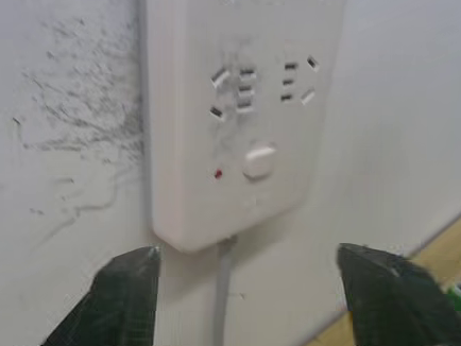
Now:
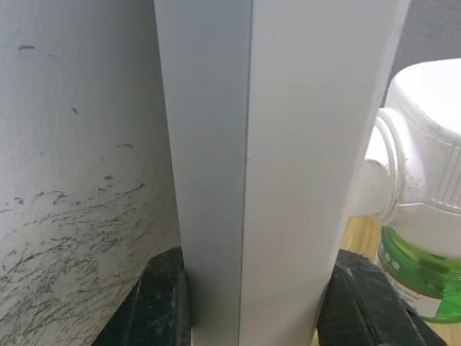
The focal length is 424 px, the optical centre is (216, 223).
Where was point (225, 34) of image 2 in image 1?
out of view
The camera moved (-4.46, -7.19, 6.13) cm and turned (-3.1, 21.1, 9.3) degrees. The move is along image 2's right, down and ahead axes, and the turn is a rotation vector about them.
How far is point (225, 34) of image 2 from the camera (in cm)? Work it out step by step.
Match in image 1: out of view, so can't triangulate
Depth: about 5.3 cm
